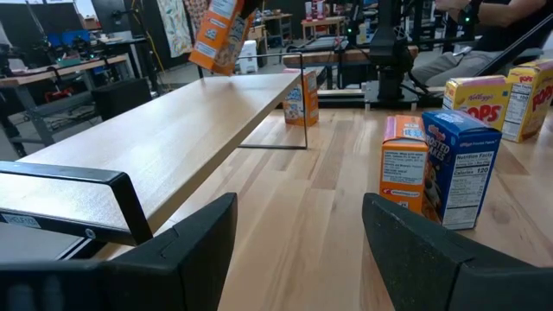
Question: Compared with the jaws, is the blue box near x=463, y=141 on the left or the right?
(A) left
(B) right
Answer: B

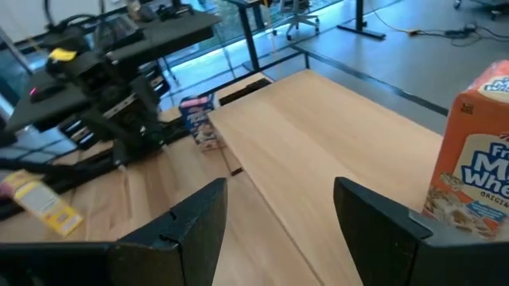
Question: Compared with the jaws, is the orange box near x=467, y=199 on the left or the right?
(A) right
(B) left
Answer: A

